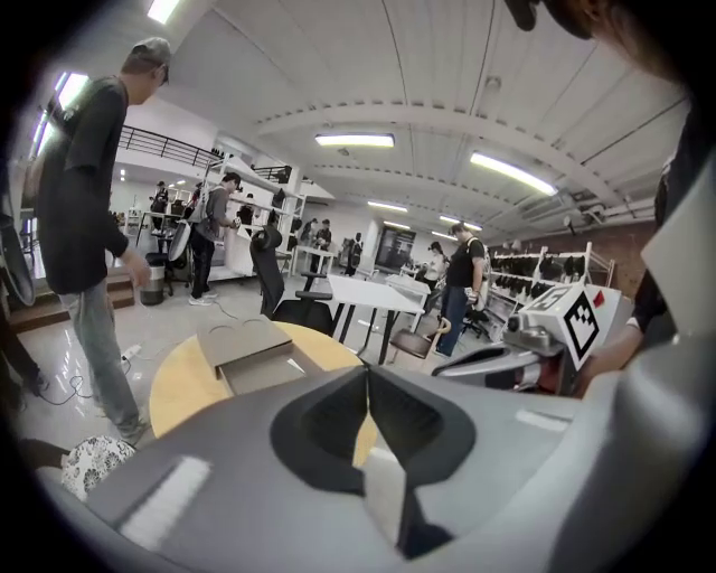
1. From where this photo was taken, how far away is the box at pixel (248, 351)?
0.39 metres
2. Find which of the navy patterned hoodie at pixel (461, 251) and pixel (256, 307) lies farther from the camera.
Can't see any navy patterned hoodie
